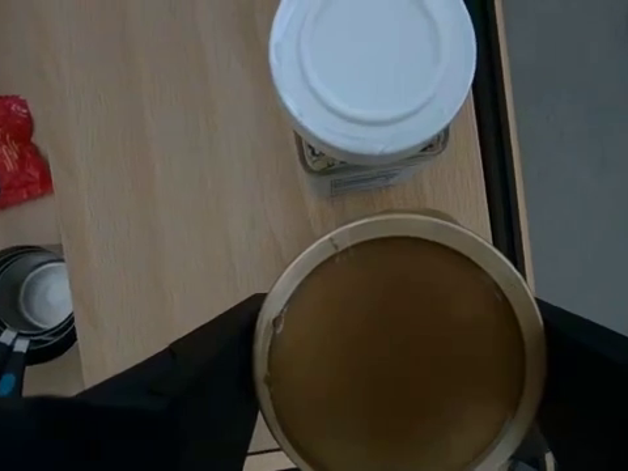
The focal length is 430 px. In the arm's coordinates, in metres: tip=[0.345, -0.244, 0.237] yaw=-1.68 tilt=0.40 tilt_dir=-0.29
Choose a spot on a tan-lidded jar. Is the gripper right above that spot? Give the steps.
Tan-lidded jar: at (401, 347)
Going straight down, the gripper lands at: (392, 310)
Error right in the picture ≈ -0.004 m
Error up in the picture ≈ -0.003 m
Picture right, in the arm's axes = (cos(yaw), sin(yaw)) = (cos(-1.68), sin(-1.68)) = (-0.109, -0.994)
Picture up, in the arm's axes = (-sin(yaw), cos(yaw)) = (0.994, -0.109)
Move = error right × picture right + error up × picture up = -0.004 × (-0.109, -0.994) + (-0.003) × (0.994, -0.109) = (-0.003, 0.004) m
Target = tip + move = (0.345, -0.244) + (-0.003, 0.004) = (0.342, -0.240) m
Length of the move = √((-0.003)² + 0.004²) = 0.005 m
Lined up (within 0.02 m)? 0.005 < 0.02, so yes
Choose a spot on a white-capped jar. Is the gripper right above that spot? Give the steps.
White-capped jar: at (373, 72)
Going straight down, the gripper lands at: (392, 310)
Error right in the picture ≈ -0.008 m
Error up in the picture ≈ 0.052 m
Picture right, in the arm's axes = (cos(yaw), sin(yaw)) = (cos(-1.68), sin(-1.68)) = (-0.109, -0.994)
Picture up, in the arm's axes = (-sin(yaw), cos(yaw)) = (0.994, -0.109)
Move = error right × picture right + error up × picture up = -0.008 × (-0.109, -0.994) + 0.052 × (0.994, -0.109) = (0.053, 0.002) m
Target = tip + move = (0.345, -0.244) + (0.053, 0.002) = (0.398, -0.242) m
Length of the move = √(0.053² + 0.002²) = 0.053 m
Lined up (within 0.02 m)? 0.053 ≥ 0.02, so no
